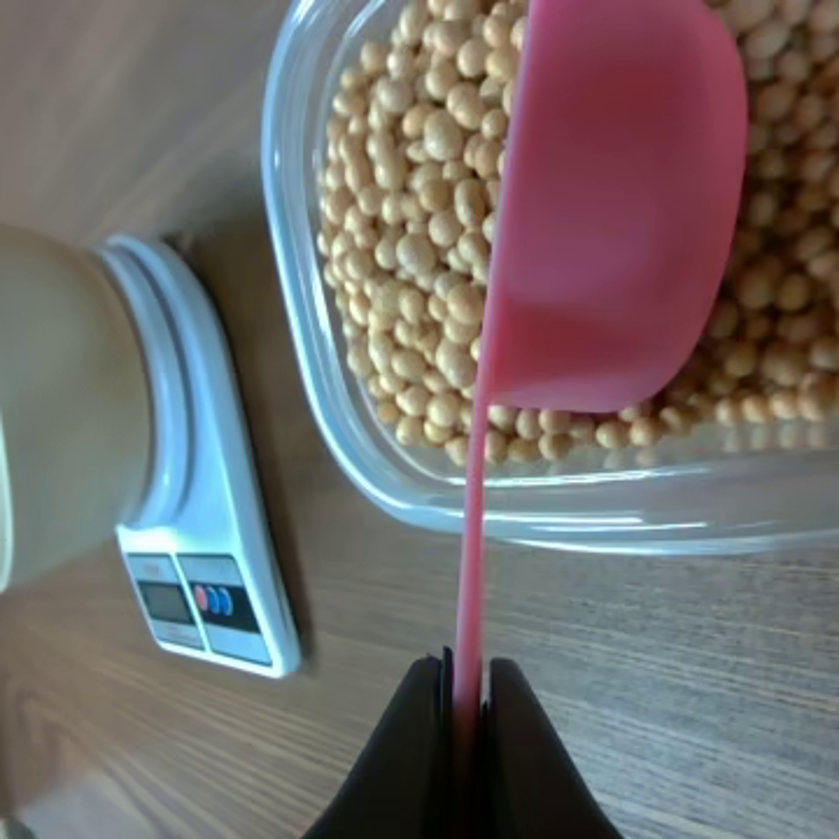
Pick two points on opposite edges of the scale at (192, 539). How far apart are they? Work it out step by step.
True span ≈ 21.3 cm
Edge pixels: (123, 235), (225, 664)
Apparent span = √((225 - 123)² + (664 - 235)²) = 441 px
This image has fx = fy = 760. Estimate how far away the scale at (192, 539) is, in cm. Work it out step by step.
Distance from the camera = focal length × true span / apparent span = 760 × 21.3 / 441 = 36.7 cm
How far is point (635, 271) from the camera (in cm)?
10.5
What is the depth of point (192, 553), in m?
0.367
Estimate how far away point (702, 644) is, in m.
0.195
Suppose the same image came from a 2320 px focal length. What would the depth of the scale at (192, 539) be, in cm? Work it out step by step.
Distance from the camera = focal length × true span / apparent span = 2320 × 21.3 / 441 = 112.1 cm
